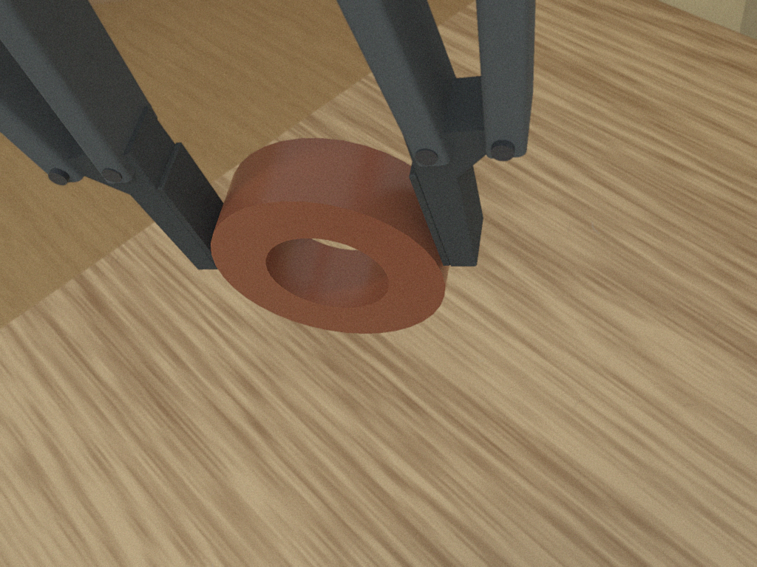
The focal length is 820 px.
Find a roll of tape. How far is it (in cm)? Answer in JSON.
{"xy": [336, 210], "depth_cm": 18.3}
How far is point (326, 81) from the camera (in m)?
2.138
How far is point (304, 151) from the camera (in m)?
0.191
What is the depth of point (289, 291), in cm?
21.9
